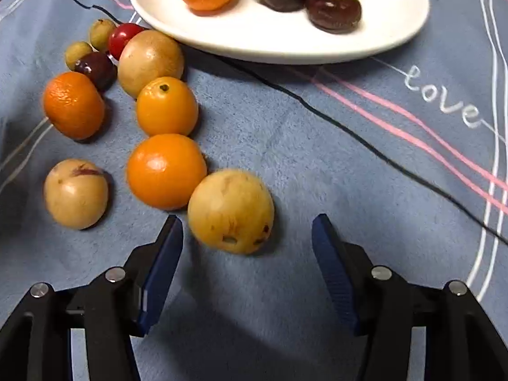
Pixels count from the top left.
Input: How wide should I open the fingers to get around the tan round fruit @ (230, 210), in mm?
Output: 37 millimetres
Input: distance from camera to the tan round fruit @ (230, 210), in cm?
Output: 10.6 centimetres
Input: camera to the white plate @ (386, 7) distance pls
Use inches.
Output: 7.2 inches
